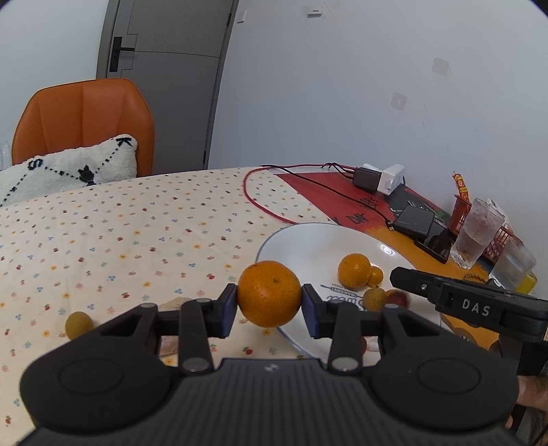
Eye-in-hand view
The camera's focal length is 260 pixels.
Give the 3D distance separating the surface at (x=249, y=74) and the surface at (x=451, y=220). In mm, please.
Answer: 1333
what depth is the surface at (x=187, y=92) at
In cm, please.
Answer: 152.1
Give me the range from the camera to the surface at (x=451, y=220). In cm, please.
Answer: 50.7
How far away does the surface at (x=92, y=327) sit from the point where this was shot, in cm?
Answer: 15.7
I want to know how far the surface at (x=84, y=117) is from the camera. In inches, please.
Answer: 22.7
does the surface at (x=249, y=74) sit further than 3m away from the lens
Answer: No
